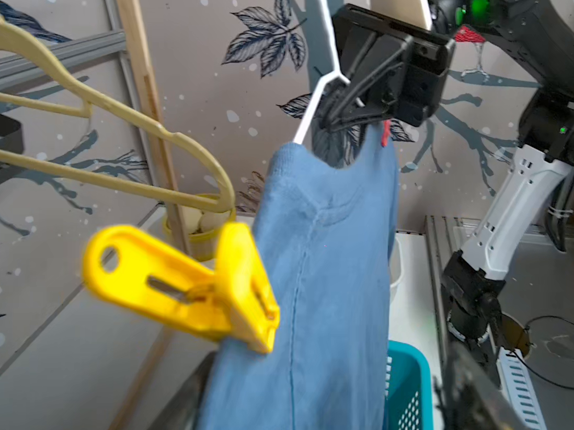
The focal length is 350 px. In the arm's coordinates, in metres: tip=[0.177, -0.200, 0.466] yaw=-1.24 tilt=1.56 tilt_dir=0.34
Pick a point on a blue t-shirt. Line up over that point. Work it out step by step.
Blue t-shirt: pixel (332, 260)
Spot straight below the gripper: below the picture
Error right in the picture ≈ 0.002 m
Error up in the picture ≈ 0.045 m
Picture right, in the arm's axes = (cos(yaw), sin(yaw)) = (cos(-1.24), sin(-1.24)) = (0.325, -0.946)
Picture up, in the arm's axes = (-sin(yaw), cos(yaw)) = (0.946, 0.325)
Move = error right * picture right + error up * picture up = 0.002 * (0.325, -0.946) + 0.045 * (0.946, 0.325) = (0.043, 0.013) m
Goal = tip + move = (0.177, -0.200) + (0.043, 0.013) = (0.220, -0.187) m
Distance to move = sqrt(0.043^2 + 0.013^2) = 0.045 m
Already lined up (within 0.02 m)? 0.045 >= 0.02, so no
